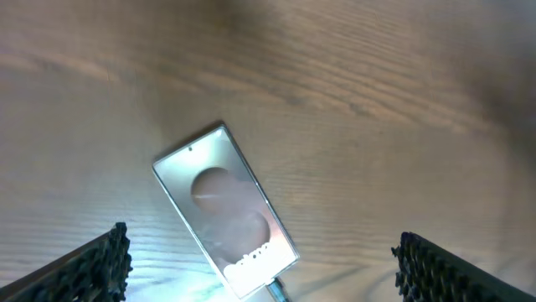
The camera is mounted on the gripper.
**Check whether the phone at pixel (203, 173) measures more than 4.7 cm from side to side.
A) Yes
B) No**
A

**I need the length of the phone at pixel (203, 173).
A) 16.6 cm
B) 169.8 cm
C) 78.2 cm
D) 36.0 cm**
A

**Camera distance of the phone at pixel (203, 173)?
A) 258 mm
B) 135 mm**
A

